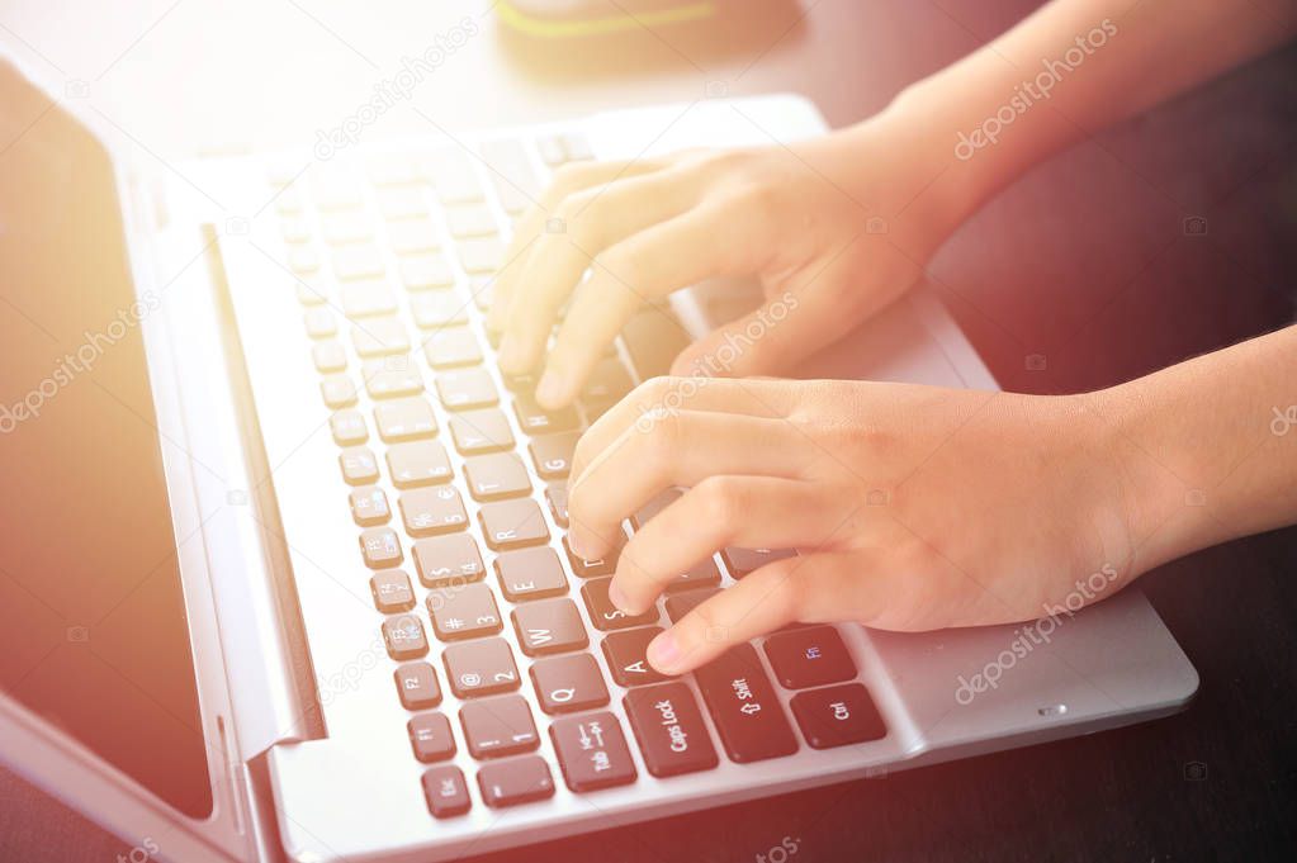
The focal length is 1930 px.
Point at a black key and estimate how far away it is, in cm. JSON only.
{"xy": [744, 706], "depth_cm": 48.1}
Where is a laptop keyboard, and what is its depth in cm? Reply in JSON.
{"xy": [491, 502], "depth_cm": 52.4}
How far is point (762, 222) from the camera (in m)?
0.592
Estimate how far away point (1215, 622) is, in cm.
53.9
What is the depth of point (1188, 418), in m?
0.534
